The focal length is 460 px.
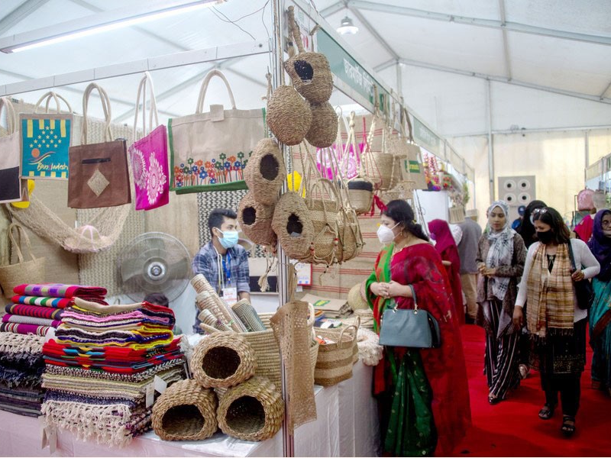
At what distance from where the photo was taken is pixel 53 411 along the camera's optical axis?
1.77 m

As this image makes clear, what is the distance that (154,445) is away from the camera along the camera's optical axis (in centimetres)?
162

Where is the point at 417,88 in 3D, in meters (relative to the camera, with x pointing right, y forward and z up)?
(2.84, 11.88, 3.57)

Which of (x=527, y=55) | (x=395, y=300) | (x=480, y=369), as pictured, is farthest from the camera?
(x=527, y=55)

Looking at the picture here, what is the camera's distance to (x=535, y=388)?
413 cm

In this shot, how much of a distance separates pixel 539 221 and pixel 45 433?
10.0ft

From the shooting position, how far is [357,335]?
3043 mm

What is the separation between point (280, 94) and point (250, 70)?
697cm

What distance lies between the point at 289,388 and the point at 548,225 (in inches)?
93.8

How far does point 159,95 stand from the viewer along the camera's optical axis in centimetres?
704

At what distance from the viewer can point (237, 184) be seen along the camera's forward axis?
1765 millimetres

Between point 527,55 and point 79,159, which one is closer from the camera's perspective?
point 79,159

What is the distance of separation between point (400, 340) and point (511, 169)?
10.0 meters

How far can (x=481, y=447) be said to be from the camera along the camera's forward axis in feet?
9.85

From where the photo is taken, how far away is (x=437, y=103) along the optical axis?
1181 cm

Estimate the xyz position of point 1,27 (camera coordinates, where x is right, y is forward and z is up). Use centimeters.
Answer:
(-294, 442, 194)

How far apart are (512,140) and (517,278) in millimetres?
8723

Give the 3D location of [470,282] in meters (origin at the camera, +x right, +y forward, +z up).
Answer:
(2.36, 6.71, -0.76)

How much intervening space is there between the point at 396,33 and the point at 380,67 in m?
2.10

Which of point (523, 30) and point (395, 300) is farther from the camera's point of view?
point (523, 30)

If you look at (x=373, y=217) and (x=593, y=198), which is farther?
(x=593, y=198)

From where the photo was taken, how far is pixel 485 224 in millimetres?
11875

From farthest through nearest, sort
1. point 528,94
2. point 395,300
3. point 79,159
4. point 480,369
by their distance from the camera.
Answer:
point 528,94, point 480,369, point 395,300, point 79,159
